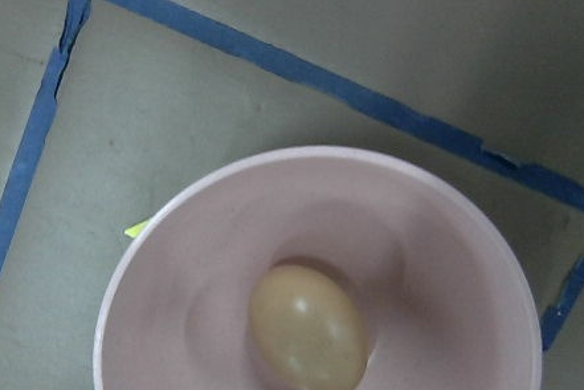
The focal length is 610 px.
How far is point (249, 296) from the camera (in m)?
0.252
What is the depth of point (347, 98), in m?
0.244
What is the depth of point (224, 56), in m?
0.242
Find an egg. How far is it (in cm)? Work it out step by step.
Pixel: (309, 332)
Endpoints: (258, 282), (358, 381)
Apparent size = sqrt((358 - 258)**2 + (381 - 282)**2) = 141 px
Physical size ~ 5.4 cm
Depth = focal length * physical size / apparent size = 610 * 5.4 / 141 = 23.4 cm
